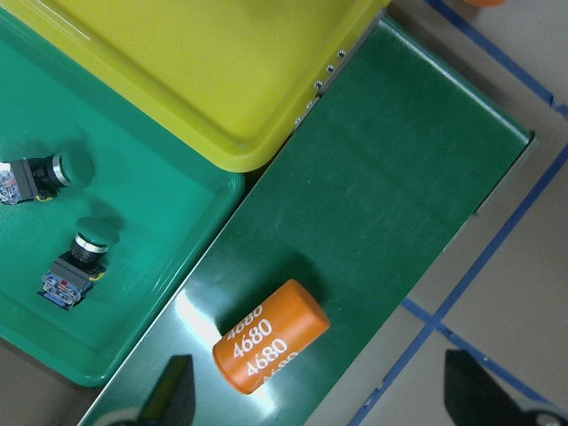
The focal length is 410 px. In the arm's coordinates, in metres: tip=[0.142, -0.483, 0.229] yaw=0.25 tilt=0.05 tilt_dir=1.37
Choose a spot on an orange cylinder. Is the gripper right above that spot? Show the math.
Orange cylinder: at (271, 336)
Where the gripper would land: (298, 280)
Offset right in the image ≈ -0.021 m
Offset up in the image ≈ -0.035 m
Image right, in the arm's axes = (cos(yaw), sin(yaw)) = (cos(0.25), sin(0.25)) = (0.969, 0.247)
Image up, in the arm's axes = (-sin(yaw), cos(yaw)) = (-0.247, 0.969)
Move = offset right × image right + offset up × image up = -0.021 × (0.969, 0.247) + (-0.035) × (-0.247, 0.969) = (-0.012, -0.039) m
Goal = tip + move = (0.142, -0.483) + (-0.012, -0.039) = (0.130, -0.522) m
Distance to move = √((-0.012)² + (-0.039)²) = 0.041 m
Lined up (within 0.02 m)? 0.041 ≥ 0.02, so no
